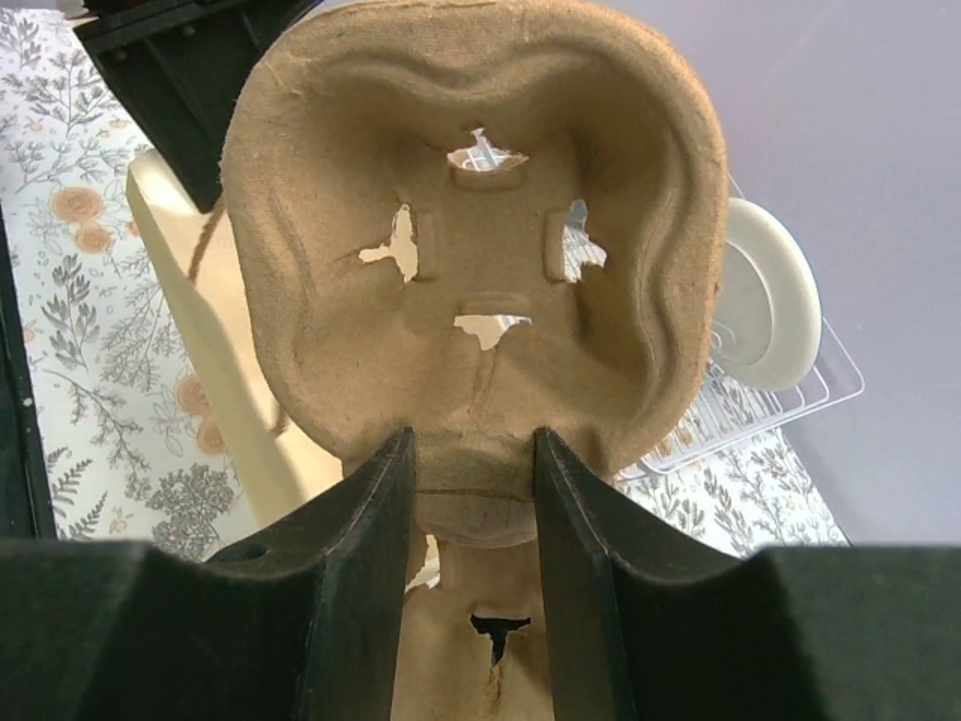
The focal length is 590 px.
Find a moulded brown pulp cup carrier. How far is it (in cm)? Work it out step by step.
Position in the image: (355, 108)
Endpoints: (243, 276), (718, 270)
Size in pixels = √((718 − 243)² + (276 − 270)²) = 475 px
Physical size ≈ 10.3 cm
Depth = focal length × physical size ÷ size in pixels = 590 × 10.3 ÷ 475 = 12.8 cm
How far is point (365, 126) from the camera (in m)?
0.134
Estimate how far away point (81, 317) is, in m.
0.483
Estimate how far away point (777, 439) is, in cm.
68.3
